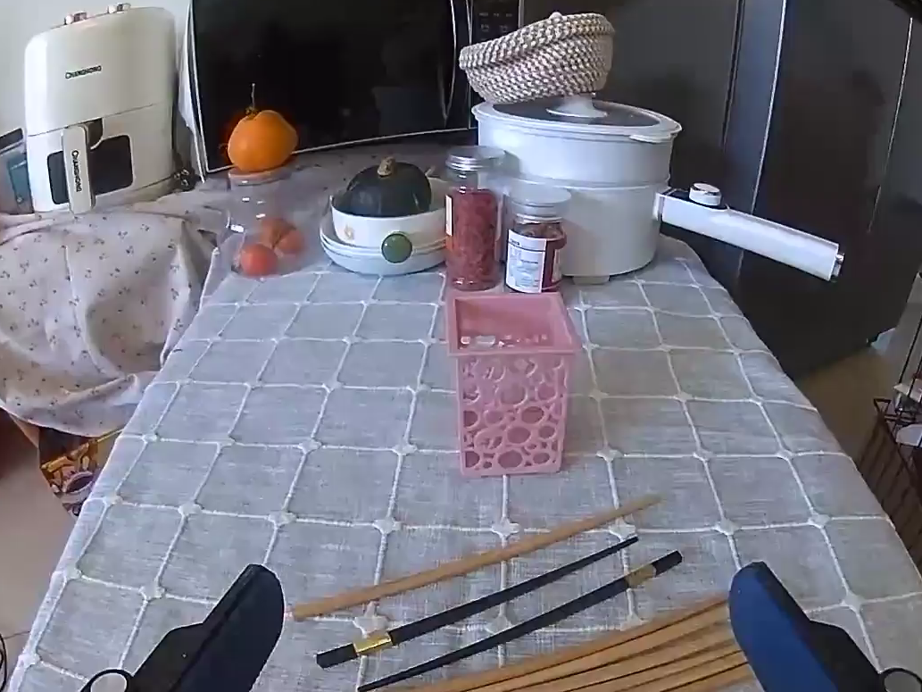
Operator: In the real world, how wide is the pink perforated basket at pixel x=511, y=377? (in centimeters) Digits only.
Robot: 6.7
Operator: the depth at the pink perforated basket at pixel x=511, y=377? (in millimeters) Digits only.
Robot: 322
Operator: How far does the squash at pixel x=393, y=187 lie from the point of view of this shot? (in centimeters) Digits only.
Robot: 56.6
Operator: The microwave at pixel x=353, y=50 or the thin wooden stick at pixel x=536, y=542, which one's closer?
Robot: thin wooden stick
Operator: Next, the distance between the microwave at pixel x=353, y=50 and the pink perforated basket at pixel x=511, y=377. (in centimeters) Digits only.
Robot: 55.5
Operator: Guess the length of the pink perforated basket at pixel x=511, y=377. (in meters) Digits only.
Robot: 0.122
